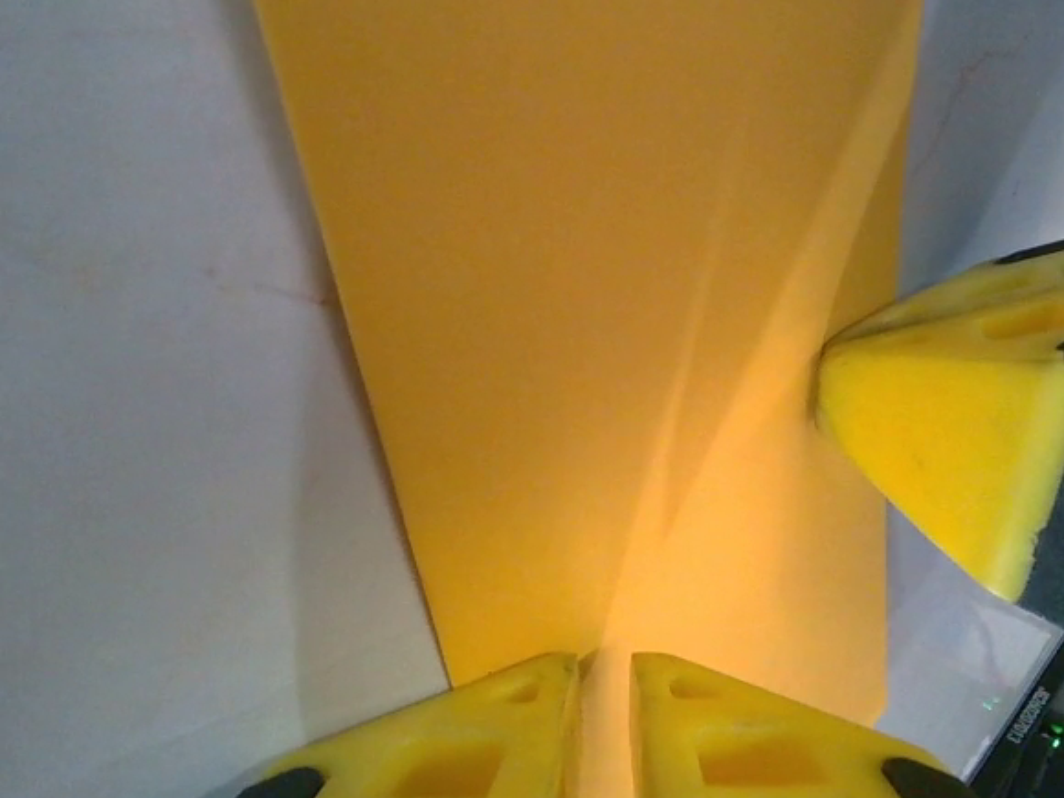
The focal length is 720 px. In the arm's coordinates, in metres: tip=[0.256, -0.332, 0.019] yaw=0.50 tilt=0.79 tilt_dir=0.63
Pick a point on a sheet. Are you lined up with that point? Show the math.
Sheet: at (587, 312)
Where the gripper would land, going straight down: (584, 678)
Error right in the picture ≈ 0.001 m
Error up in the picture ≈ 0.050 m
Picture right, in the arm's axes = (cos(yaw), sin(yaw)) = (cos(0.50), sin(0.50)) = (0.878, 0.479)
Picture up, in the arm's axes = (-sin(yaw), cos(yaw)) = (-0.479, 0.878)
Move = error right × picture right + error up × picture up = 0.001 × (0.878, 0.479) + 0.050 × (-0.479, 0.878) = (-0.023, 0.044) m
Target = tip + move = (0.256, -0.332) + (-0.023, 0.044) = (0.233, -0.288) m
Distance to move = √((-0.023)² + 0.044²) = 0.050 m
Lined up (within 0.02 m)? 0.050 ≥ 0.02, so no
